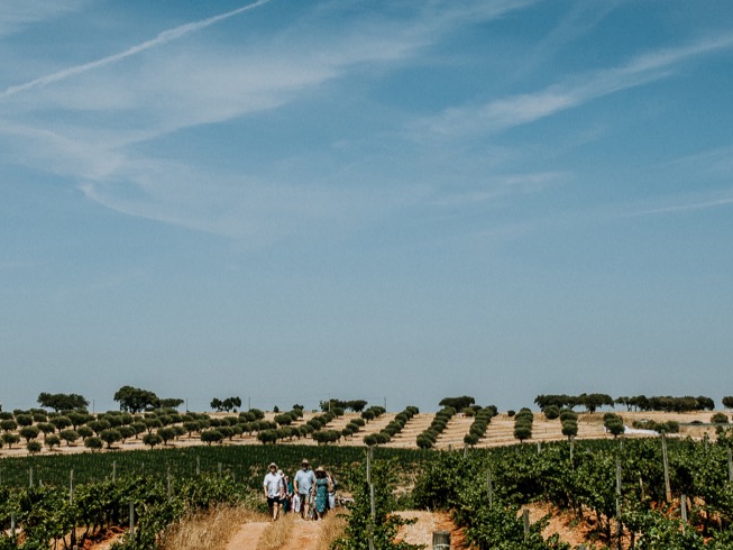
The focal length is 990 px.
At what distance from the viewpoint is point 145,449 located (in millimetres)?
67986

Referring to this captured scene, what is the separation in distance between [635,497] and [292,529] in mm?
9390

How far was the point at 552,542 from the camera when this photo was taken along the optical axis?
19.3 metres

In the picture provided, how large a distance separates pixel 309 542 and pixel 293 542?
1.59 ft

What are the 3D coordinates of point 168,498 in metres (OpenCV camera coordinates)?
(-6.02, 6.85, 29.58)

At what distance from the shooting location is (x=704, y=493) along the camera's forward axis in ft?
80.9

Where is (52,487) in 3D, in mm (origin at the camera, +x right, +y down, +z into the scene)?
(-11267, 7668, 34763)

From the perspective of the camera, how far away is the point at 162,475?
46.1 meters

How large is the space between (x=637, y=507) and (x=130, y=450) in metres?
50.8

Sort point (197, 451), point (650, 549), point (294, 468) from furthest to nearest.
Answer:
1. point (197, 451)
2. point (294, 468)
3. point (650, 549)

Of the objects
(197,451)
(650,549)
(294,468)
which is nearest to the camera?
(650,549)

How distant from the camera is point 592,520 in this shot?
2798 cm

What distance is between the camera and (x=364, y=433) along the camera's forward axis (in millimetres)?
75769

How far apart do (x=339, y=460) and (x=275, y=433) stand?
23.0 m

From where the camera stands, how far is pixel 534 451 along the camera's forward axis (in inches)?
1466

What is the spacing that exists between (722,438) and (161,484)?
67.7 ft

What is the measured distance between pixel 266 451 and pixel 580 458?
32.2 meters

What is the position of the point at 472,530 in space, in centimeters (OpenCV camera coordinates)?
(258, 630, 2397)

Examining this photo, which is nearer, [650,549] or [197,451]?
[650,549]

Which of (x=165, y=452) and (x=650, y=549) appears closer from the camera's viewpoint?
(x=650, y=549)

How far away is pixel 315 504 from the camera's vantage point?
1157 inches

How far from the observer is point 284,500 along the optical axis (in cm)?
3052
